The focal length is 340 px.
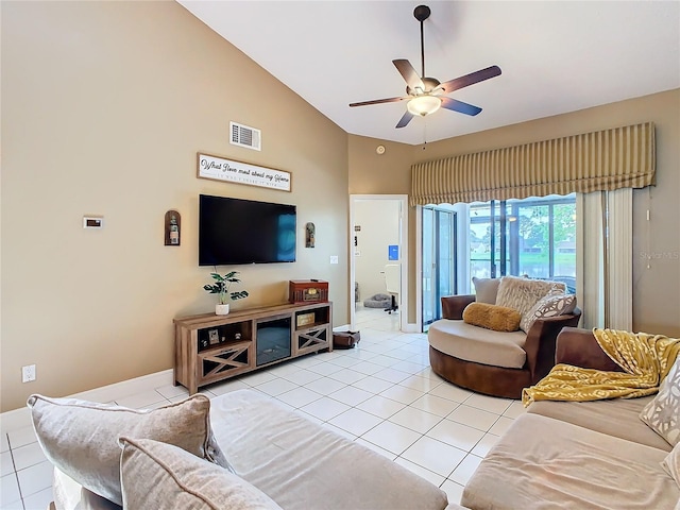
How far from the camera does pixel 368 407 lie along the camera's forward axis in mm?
2879

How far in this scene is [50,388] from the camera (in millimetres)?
2689

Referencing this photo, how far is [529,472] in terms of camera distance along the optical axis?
4.37ft

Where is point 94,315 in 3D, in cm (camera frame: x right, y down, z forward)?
(-208, 51, 289)

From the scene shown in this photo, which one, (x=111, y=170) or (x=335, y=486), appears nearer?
(x=335, y=486)

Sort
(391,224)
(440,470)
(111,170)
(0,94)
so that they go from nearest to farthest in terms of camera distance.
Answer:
(440,470)
(0,94)
(111,170)
(391,224)

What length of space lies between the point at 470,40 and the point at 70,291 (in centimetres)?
405

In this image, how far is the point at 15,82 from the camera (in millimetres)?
2498

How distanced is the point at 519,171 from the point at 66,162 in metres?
4.69

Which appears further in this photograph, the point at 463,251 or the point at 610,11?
the point at 463,251

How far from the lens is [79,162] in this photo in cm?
279

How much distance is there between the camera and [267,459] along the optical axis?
131 centimetres

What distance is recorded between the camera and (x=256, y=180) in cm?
403

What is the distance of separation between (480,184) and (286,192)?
2.60m

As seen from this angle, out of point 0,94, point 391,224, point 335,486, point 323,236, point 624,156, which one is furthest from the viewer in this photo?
point 391,224

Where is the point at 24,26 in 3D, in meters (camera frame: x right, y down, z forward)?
(-2.35, -1.71, 2.55)

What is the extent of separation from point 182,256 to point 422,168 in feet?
11.6

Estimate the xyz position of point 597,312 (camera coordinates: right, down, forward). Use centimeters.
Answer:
(288, 65, 381)

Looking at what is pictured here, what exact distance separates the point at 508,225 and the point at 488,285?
1464mm

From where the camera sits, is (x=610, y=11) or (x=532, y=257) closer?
(x=610, y=11)

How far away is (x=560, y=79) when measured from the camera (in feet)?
11.3

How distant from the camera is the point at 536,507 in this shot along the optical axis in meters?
1.15

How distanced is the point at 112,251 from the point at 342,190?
10.2 feet
